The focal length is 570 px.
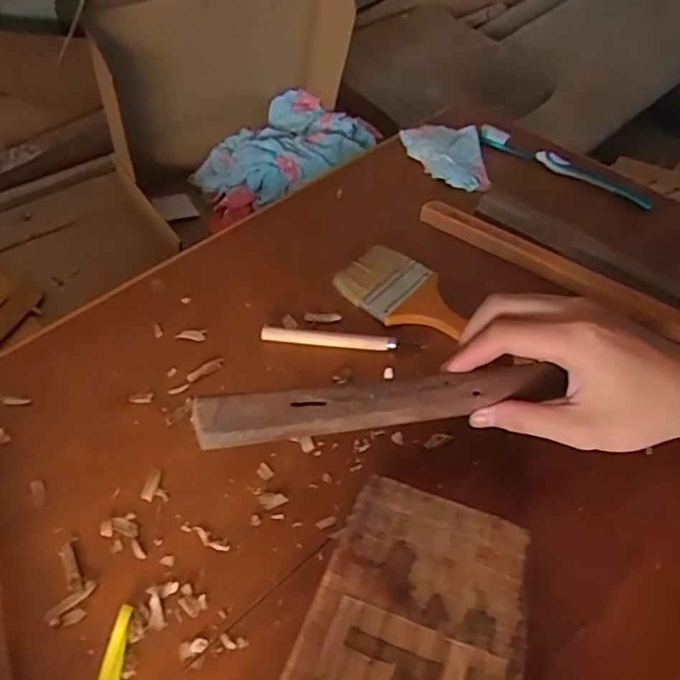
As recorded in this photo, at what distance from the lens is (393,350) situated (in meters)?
0.44

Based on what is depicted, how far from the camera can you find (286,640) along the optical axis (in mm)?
325

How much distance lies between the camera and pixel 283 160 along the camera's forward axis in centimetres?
71.7

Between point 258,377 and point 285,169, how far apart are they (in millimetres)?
375

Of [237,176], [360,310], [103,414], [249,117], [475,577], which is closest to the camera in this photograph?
[475,577]

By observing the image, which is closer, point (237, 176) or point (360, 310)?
point (360, 310)

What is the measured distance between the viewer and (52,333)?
0.46 meters

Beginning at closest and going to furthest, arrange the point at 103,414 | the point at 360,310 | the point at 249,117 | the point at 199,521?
the point at 199,521
the point at 103,414
the point at 360,310
the point at 249,117

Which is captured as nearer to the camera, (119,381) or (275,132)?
(119,381)

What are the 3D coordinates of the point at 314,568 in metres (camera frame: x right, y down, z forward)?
(-0.016, 0.140, 0.347)

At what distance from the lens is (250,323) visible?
0.47 meters

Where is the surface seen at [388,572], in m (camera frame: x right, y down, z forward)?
(0.026, 0.125, 0.306)

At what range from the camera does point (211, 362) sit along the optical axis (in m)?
0.44

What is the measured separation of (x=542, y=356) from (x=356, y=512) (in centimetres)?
13.8

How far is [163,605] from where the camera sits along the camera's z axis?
33.5cm

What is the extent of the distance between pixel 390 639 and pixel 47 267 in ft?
2.00

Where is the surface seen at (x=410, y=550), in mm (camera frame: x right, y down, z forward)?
(39, 116, 312)

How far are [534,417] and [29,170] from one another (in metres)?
0.75

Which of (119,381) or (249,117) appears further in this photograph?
(249,117)

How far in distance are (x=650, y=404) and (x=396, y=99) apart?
0.77 metres

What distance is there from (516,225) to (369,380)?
20.3 cm

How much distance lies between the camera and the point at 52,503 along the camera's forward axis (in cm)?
37.7

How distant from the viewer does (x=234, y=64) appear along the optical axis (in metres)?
0.76
